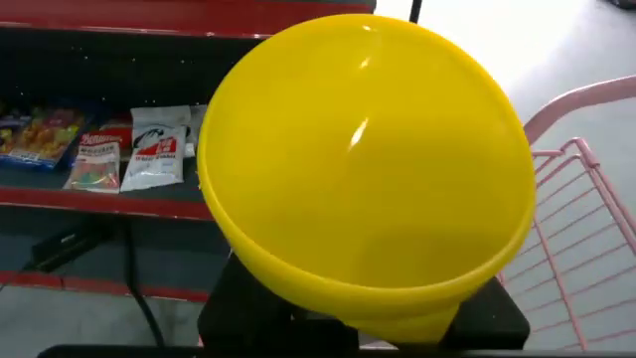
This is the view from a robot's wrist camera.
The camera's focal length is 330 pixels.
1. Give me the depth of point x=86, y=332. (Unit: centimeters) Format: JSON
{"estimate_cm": 100.0}
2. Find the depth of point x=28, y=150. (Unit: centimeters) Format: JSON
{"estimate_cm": 73.5}
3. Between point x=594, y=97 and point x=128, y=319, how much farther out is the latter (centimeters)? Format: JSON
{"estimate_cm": 61.5}
